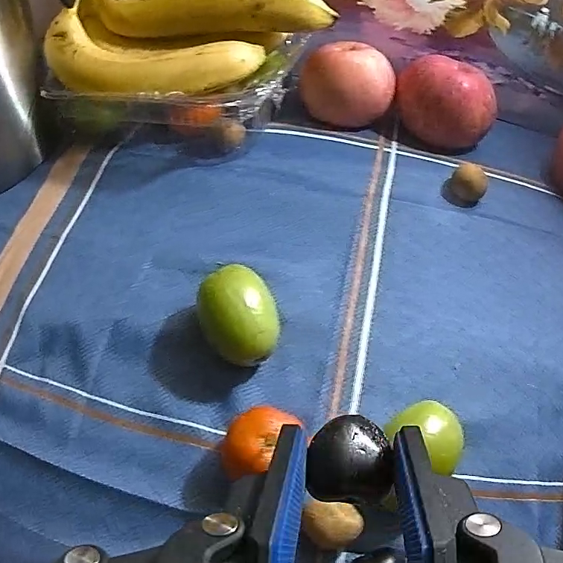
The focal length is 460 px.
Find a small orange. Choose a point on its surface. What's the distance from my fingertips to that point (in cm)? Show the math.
Where the fingertips would meet: at (343, 435), depth ≈ 13.1 cm
Small orange: at (252, 439), depth ≈ 18.0 cm
Forward = object depth - fingertip depth = 18.0 - 13.1 = 4.9 cm
Right of the fingertips ≈ -3.7 cm
Down from the fingertips ≈ 1.5 cm
Total distance = sqrt(forward^2 + right^2 + down^2) = sqrt(4.9^2 + (-3.7)^2 + 1.5^2) = 6.3 cm
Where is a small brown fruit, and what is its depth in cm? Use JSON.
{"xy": [468, 182], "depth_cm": 29.0}
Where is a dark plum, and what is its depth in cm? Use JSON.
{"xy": [348, 458], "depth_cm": 12.0}
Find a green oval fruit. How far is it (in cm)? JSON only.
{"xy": [238, 315], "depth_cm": 20.6}
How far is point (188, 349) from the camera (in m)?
0.23
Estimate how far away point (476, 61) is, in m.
0.33
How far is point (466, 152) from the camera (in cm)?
33.1
